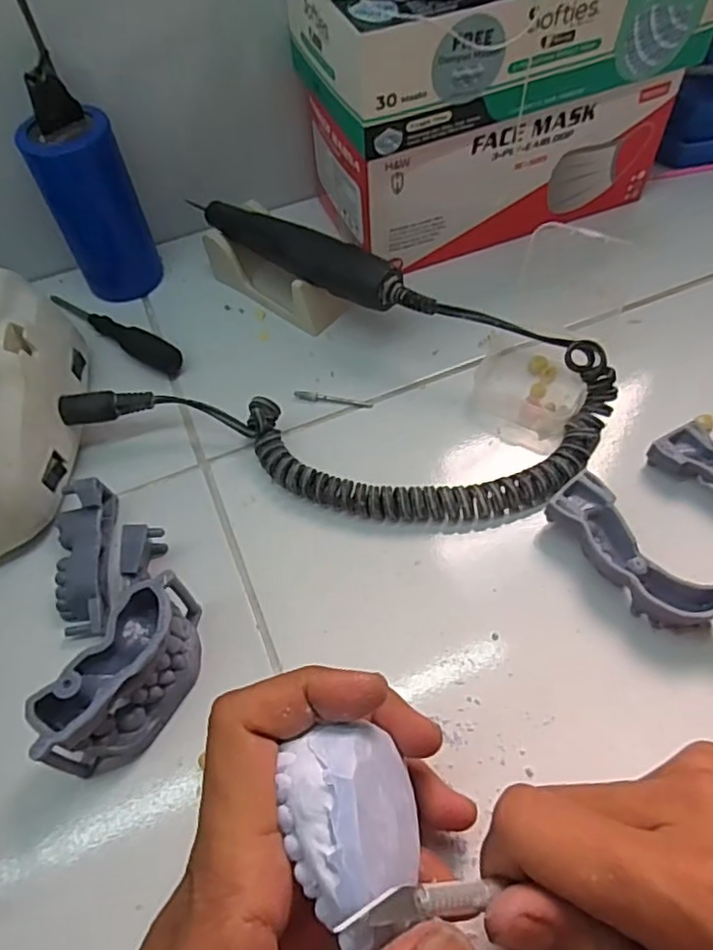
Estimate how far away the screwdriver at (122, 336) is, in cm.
39.5
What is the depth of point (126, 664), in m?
0.245
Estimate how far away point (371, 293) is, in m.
0.312
